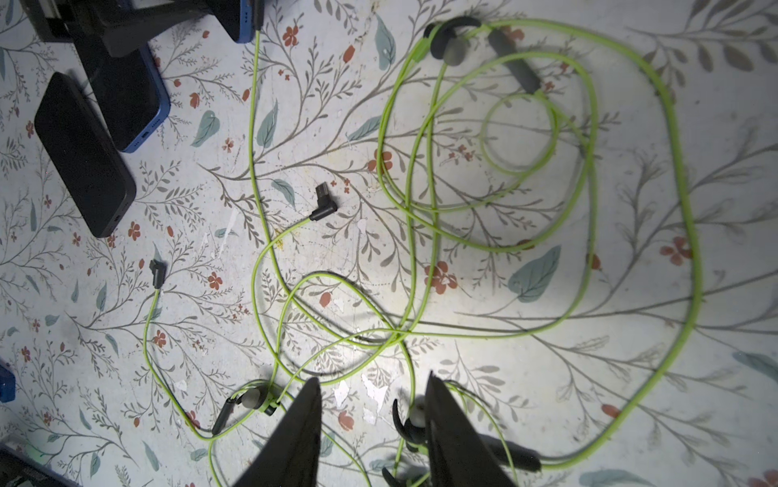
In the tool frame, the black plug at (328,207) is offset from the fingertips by 0.034 m to the left, 0.025 m up and 0.107 m forward.
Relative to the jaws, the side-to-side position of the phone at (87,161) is 0.276 m to the left.
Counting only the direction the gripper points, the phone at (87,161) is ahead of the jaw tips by 0.196 m.
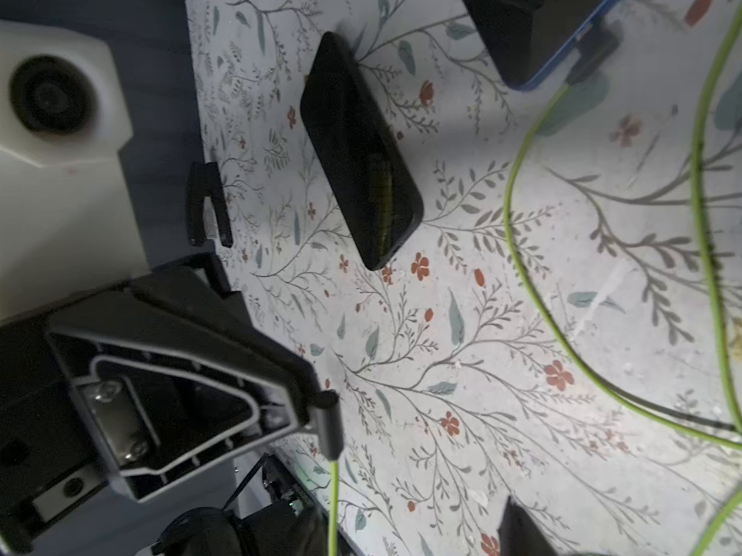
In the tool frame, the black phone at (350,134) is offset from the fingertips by 0.048 m to the left, 0.065 m up and 0.227 m forward.
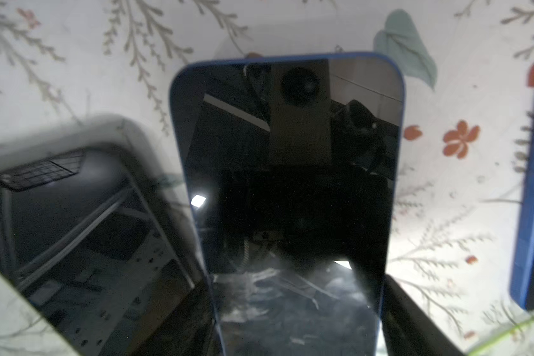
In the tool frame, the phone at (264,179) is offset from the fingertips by 0.011 m to the left, 0.050 m up and 0.002 m forward.
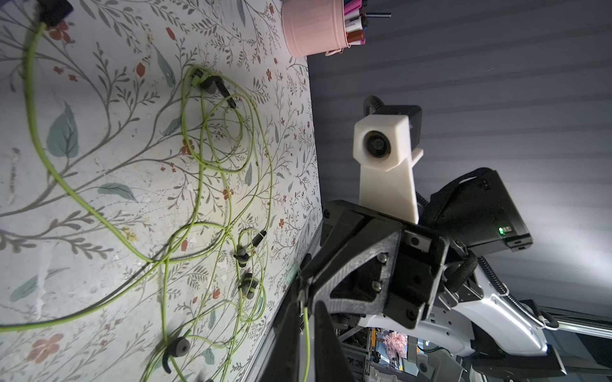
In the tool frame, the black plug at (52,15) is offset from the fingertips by 0.149 m to the left, 0.118 m up and 0.094 m forward.
